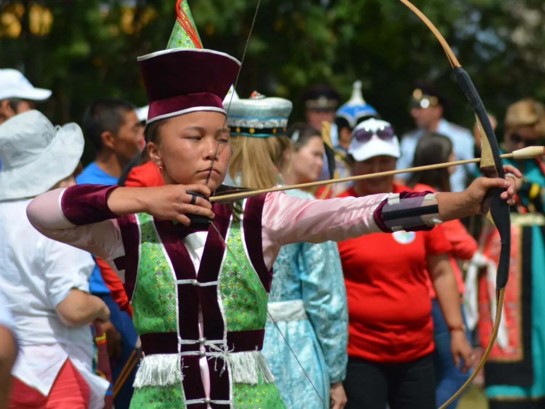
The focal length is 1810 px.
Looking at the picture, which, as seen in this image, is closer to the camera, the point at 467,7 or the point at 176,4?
the point at 176,4

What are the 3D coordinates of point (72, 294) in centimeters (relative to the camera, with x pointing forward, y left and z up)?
(702, 78, -35)

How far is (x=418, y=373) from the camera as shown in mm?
8769

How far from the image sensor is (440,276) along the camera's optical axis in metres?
9.52

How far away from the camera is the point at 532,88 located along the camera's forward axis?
24706 mm

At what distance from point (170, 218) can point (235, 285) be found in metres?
0.36

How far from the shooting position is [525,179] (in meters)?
12.3

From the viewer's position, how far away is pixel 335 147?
14471 mm

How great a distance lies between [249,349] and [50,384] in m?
1.65

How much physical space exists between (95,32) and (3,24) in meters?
1.27

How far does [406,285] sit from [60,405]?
7.43 feet

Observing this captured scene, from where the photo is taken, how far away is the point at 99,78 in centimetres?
1979

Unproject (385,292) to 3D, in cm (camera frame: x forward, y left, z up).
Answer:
(866, -54, -42)

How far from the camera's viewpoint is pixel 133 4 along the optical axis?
2004cm

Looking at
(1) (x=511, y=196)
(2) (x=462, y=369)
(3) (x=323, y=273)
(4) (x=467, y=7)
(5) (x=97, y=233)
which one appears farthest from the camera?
(4) (x=467, y=7)

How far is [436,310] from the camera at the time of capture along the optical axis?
33.6ft

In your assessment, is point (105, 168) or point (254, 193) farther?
point (105, 168)

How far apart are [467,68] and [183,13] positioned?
17785 millimetres

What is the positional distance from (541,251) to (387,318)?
4.08 m

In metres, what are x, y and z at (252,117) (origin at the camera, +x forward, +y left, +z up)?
(7.89, 0.09, 0.38)

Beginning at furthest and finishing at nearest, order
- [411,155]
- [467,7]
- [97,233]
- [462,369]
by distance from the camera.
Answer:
[467,7]
[411,155]
[462,369]
[97,233]

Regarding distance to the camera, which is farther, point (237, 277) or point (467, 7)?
point (467, 7)

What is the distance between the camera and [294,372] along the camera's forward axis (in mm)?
7649
